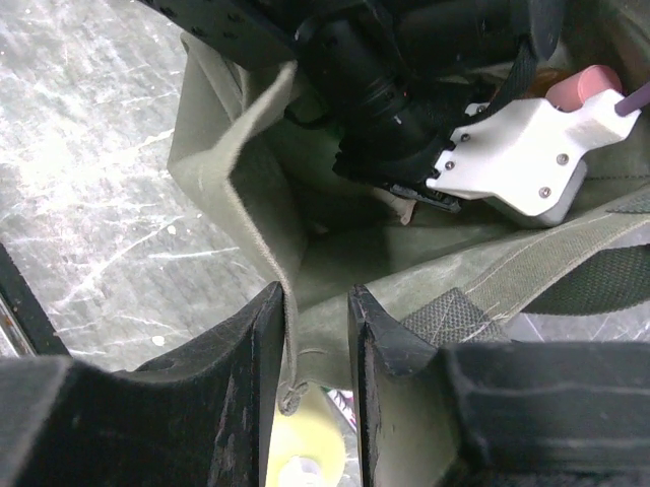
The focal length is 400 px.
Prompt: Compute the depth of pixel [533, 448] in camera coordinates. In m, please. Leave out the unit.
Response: 0.029

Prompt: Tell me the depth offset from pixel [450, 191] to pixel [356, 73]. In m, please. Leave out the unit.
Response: -0.034

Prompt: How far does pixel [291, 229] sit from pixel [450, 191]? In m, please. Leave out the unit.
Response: 0.168

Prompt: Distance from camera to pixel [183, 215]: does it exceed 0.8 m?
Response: No

